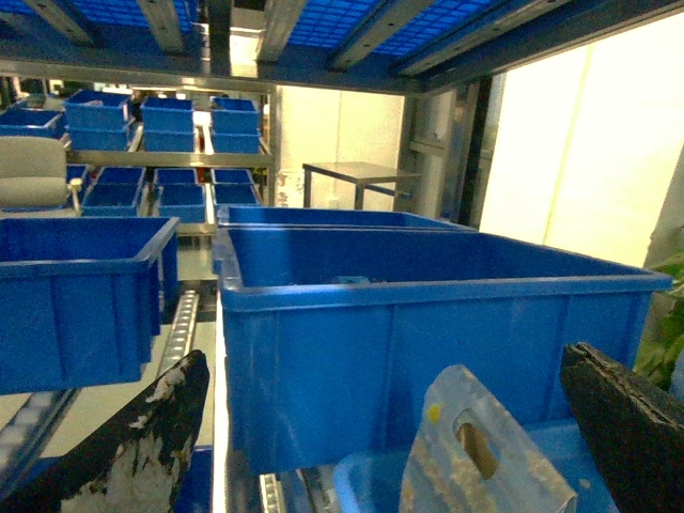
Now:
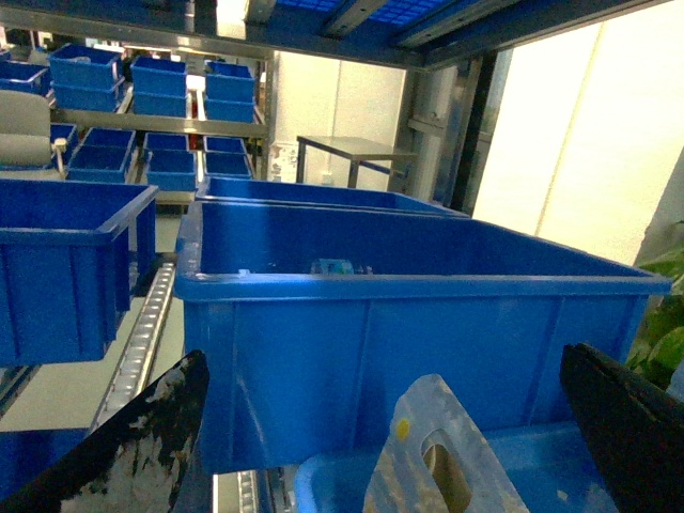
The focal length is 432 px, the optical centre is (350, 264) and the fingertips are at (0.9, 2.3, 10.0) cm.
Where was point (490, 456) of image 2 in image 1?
[514, 425]
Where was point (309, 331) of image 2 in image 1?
[342, 337]
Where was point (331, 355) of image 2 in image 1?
[362, 358]
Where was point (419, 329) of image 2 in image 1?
[440, 331]
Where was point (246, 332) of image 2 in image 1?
[286, 340]
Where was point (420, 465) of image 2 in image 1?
[452, 441]
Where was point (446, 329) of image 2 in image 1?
[464, 330]
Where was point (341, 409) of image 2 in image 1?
[372, 409]
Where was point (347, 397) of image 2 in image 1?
[378, 396]
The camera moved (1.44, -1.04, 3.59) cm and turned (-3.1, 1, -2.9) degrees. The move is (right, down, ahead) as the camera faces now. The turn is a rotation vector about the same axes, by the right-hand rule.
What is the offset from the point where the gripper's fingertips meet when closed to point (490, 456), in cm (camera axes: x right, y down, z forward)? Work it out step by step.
Same point in image 1: (514, 425)
Lens distortion: small
With the camera's turn undone = (514, 425) rotated by (3.1, -1, 2.9) degrees = (495, 406)
Shift in y = 406 - 456 = -50 px
Pixels from centre = 406 - 264 = 142 px
Depth = (focal length * move down - pixels from centre * move ahead) / shift = (432 * (-1.04) - 142 * 3.59) / (-50) = (-449.28 - 509.78) / (-50) = -959.06 / (-50) = 19.2 cm
Right of the camera ~ 6.3 cm
Down from the camera ~ 8.7 cm
Offset = (right, down, depth) - fingertips = (6.3, 8.7, 19.2) - (0.9, 2.3, 10.0) = (5.4, 6.4, 9.2) cm
Between the fingers? no
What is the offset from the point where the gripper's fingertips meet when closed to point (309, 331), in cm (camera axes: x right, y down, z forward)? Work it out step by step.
Same point in image 1: (342, 337)
Lens distortion: small
With the camera's turn undone = (342, 337) rotated by (3.1, -1, 2.9) degrees = (331, 313)
Shift in x = 331 - 309 = 22 px
Pixels from centre = 331 - 350 = -19 px
Depth = (focal length * move right - pixels from centre * move ahead) / shift = (432 * 1.44 - (-19) * 3.59) / 22 = (622.08 - (-68.21)) / 22 = 690.29 / 22 = 31.4 cm
Right of the camera = (x - centre x) * depth / focal length = (309 - 350) * 31.4 / 432 = -3.0 cm
Down from the camera = (y - centre y) * depth / focal length = (331 - 264) * 31.4 / 432 = 4.9 cm
Offset = (right, down, depth) - fingertips = (-3.0, 4.9, 31.4) - (0.9, 2.3, 10.0) = (-3.9, 2.6, 21.4) cm
Between the fingers? no
